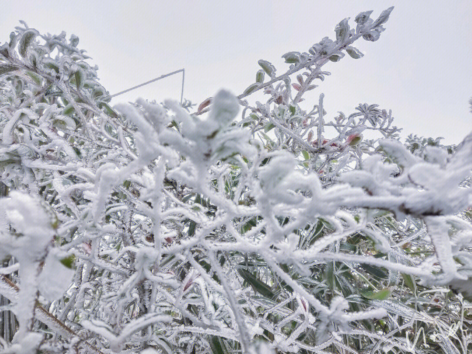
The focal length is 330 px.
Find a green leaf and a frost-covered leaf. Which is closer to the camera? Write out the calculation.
Green leaf: pixel (256, 283), depth ≈ 48.4 cm
Frost-covered leaf: pixel (27, 40), depth ≈ 40.7 cm
Comparison: 40.7 < 48.4
Answer: frost-covered leaf
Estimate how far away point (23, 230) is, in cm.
20.5
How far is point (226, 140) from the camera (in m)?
0.206
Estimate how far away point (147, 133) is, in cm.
21.3
